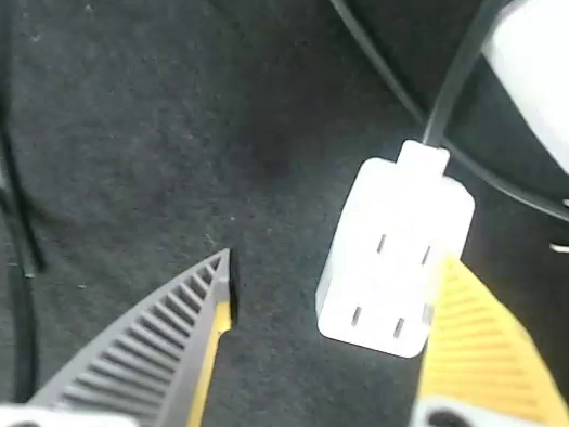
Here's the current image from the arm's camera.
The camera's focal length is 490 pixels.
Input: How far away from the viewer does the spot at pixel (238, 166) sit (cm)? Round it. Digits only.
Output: 14
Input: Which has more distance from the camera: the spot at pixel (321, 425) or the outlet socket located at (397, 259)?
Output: spot at pixel (321, 425)
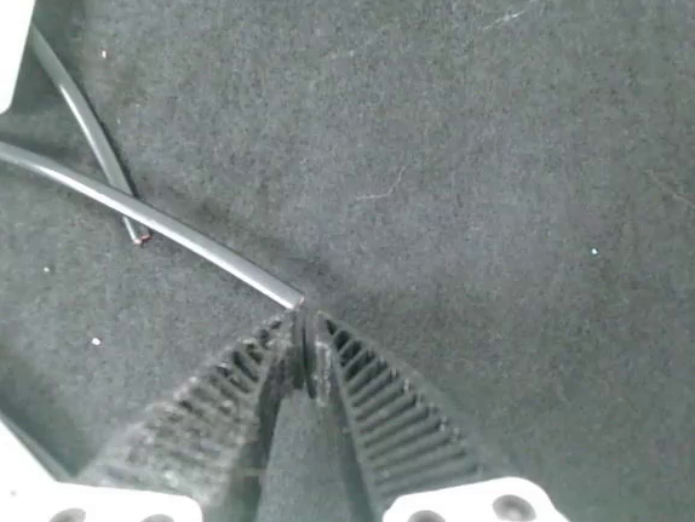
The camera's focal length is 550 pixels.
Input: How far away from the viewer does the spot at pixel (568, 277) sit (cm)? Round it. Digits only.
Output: 14
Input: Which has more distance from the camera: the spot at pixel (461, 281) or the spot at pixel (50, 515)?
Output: spot at pixel (461, 281)
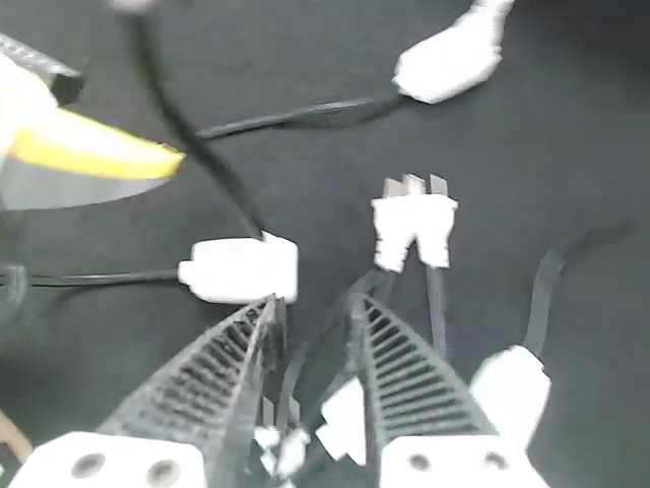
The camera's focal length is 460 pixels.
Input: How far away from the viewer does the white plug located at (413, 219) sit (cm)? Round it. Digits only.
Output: 25
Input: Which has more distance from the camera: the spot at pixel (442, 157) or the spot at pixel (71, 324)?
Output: spot at pixel (442, 157)
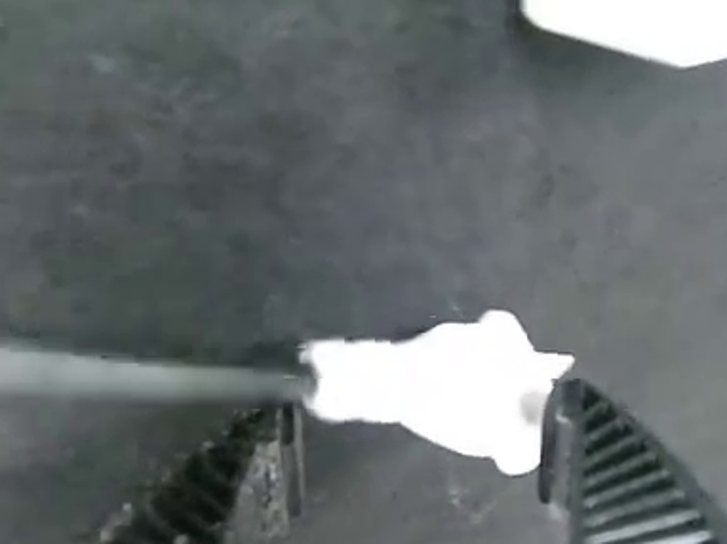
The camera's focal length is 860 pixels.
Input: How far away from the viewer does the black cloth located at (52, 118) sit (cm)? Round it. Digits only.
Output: 9
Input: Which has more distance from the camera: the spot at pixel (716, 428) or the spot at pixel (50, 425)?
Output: spot at pixel (716, 428)
